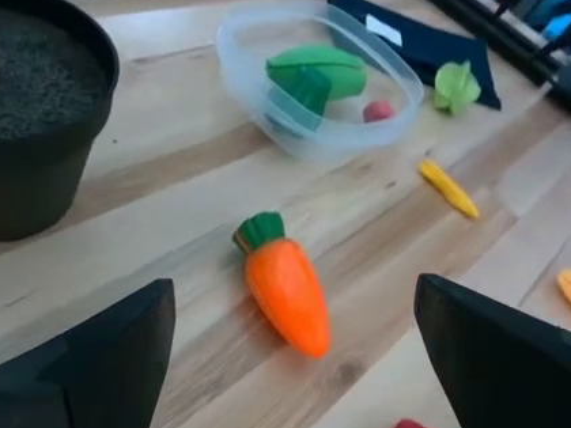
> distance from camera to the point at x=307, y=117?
Somewhere near 13.1 inches.
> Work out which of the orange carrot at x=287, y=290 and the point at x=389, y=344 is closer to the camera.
the orange carrot at x=287, y=290
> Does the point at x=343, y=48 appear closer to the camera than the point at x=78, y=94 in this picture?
No.
